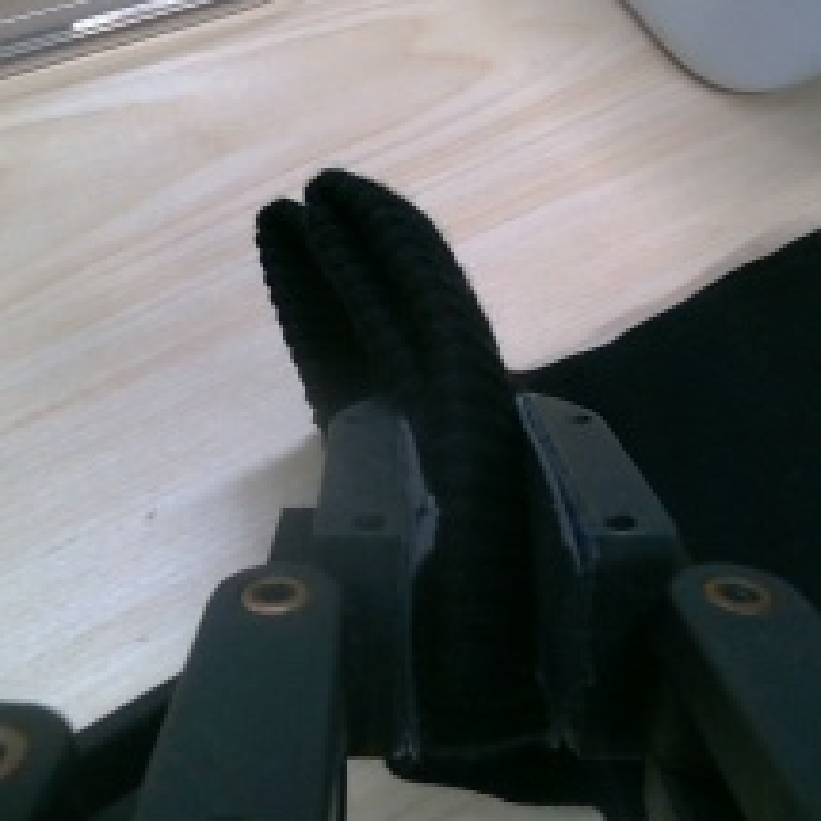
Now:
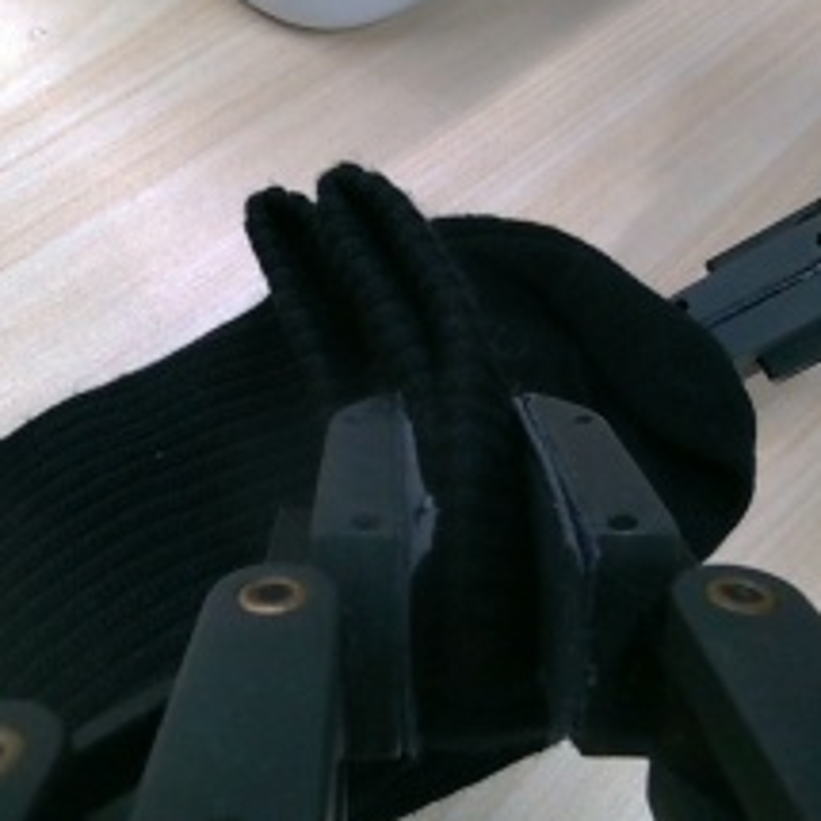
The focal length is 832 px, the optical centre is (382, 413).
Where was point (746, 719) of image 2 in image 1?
on the gripper
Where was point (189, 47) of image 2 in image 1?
[636, 88]
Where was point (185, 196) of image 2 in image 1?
[634, 191]
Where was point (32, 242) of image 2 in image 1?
[531, 204]
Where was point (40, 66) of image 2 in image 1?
[535, 85]
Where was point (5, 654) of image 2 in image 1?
hidden
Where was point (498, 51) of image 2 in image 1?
out of view
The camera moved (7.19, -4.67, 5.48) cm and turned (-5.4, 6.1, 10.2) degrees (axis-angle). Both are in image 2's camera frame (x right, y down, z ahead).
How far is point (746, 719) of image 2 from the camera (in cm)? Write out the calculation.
In image 1: it moves with the camera, so can't triangulate
Depth by eye: about 5.5 cm
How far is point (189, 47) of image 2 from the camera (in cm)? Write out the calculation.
In image 1: (636, 88)
Lens distortion: small
Without the rotation = (636, 88) rotated by (5.4, -6.1, -10.2) degrees = (482, -31)
Shift in x = 482 - 189 = 293 px
Pixels from centre = 482 - 382 = 100 px
Depth = (focal length * move right - pixels from centre * move ahead) / shift = (832 * 7.19 - 100 * 5.48) / 293 = (5982.08 - 548) / 293 = 5434.08 / 293 = 18.5 cm
